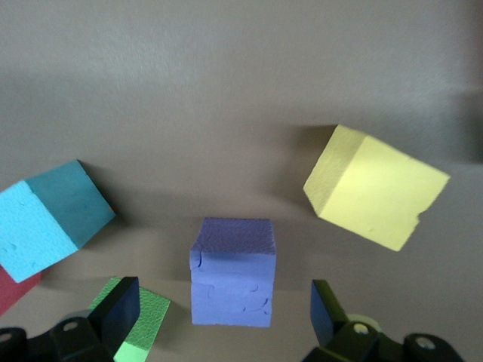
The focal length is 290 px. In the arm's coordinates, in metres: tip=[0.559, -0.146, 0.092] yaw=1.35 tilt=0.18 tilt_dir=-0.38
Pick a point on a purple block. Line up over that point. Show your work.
Purple block: at (232, 254)
Spot straight below the gripper: (230, 259)
Error right in the picture ≈ 0.001 m
Error up in the picture ≈ 0.003 m
Picture right, in the arm's axes = (cos(yaw), sin(yaw)) = (cos(1.35), sin(1.35)) = (0.219, 0.976)
Picture up, in the arm's axes = (-sin(yaw), cos(yaw)) = (-0.976, 0.219)
Move = error right × picture right + error up × picture up = 0.001 × (0.219, 0.976) + 0.003 × (-0.976, 0.219) = (-0.003, 0.002) m
Target = tip + move = (0.559, -0.146) + (-0.003, 0.002) = (0.556, -0.144) m
Length of the move = √((-0.003)² + 0.002²) = 0.004 m
Lined up already (within 0.02 m)? 0.004 < 0.02, so yes
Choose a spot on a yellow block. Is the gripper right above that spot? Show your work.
Yellow block: at (364, 186)
Spot straight below the gripper: (230, 259)
Error right in the picture ≈ 0.087 m
Error up in the picture ≈ 0.052 m
Picture right, in the arm's axes = (cos(yaw), sin(yaw)) = (cos(1.35), sin(1.35)) = (0.219, 0.976)
Picture up, in the arm's axes = (-sin(yaw), cos(yaw)) = (-0.976, 0.219)
Move = error right × picture right + error up × picture up = 0.087 × (0.219, 0.976) + 0.052 × (-0.976, 0.219) = (-0.032, 0.096) m
Target = tip + move = (0.559, -0.146) + (-0.032, 0.096) = (0.527, -0.050) m
Length of the move = √((-0.032)² + 0.096²) = 0.101 m
Lined up (within 0.02 m)? 0.101 ≥ 0.02, so no
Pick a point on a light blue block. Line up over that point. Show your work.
Light blue block: at (53, 210)
Spot straight below the gripper: (230, 259)
Error right in the picture ≈ -0.120 m
Error up in the picture ≈ 0.036 m
Picture right, in the arm's axes = (cos(yaw), sin(yaw)) = (cos(1.35), sin(1.35)) = (0.219, 0.976)
Picture up, in the arm's axes = (-sin(yaw), cos(yaw)) = (-0.976, 0.219)
Move = error right × picture right + error up × picture up = -0.120 × (0.219, 0.976) + 0.036 × (-0.976, 0.219) = (-0.061, -0.109) m
Target = tip + move = (0.559, -0.146) + (-0.061, -0.109) = (0.498, -0.255) m
Length of the move = √((-0.061)² + (-0.109)²) = 0.125 m
Lined up already (within 0.02 m)? 0.125 ≥ 0.02, so no
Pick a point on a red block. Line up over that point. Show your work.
Red block: at (12, 290)
Spot straight below the gripper: (230, 259)
Error right in the picture ≈ -0.188 m
Error up in the picture ≈ -0.045 m
Picture right, in the arm's axes = (cos(yaw), sin(yaw)) = (cos(1.35), sin(1.35)) = (0.219, 0.976)
Picture up, in the arm's axes = (-sin(yaw), cos(yaw)) = (-0.976, 0.219)
Move = error right × picture right + error up × picture up = -0.188 × (0.219, 0.976) + (-0.045) × (-0.976, 0.219) = (0.003, -0.193) m
Target = tip + move = (0.559, -0.146) + (0.003, -0.193) = (0.562, -0.339) m
Length of the move = √(0.003² + (-0.193)²) = 0.193 m
Lined up already (within 0.02 m)? 0.193 ≥ 0.02, so no
